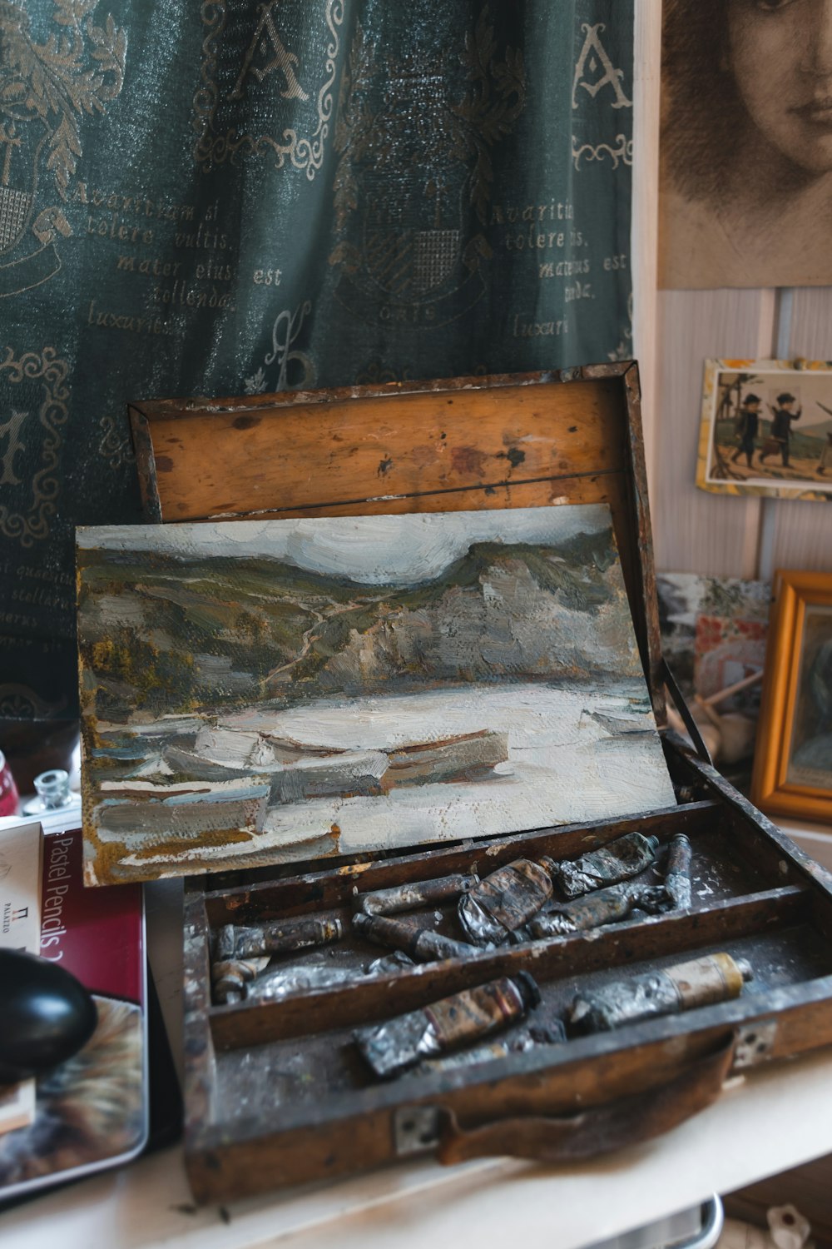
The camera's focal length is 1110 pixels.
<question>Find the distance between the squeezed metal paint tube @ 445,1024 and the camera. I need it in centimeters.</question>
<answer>Roughly 59.0 centimeters.</answer>
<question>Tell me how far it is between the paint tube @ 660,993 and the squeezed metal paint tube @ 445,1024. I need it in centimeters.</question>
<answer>Straight line: 11.8 centimeters.</answer>
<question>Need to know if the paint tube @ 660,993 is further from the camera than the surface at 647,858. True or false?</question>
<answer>False</answer>
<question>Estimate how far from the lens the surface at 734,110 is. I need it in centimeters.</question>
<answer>Somewhere near 84.5 centimeters.</answer>
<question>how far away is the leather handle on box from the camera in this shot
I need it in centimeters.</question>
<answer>I'd estimate 55.8 centimeters.</answer>
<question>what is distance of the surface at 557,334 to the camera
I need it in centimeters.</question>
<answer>89.5 centimeters from the camera.</answer>
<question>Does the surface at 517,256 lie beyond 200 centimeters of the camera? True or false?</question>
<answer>False</answer>
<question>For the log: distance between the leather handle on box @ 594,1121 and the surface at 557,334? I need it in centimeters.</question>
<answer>Just about 59.1 centimeters.</answer>
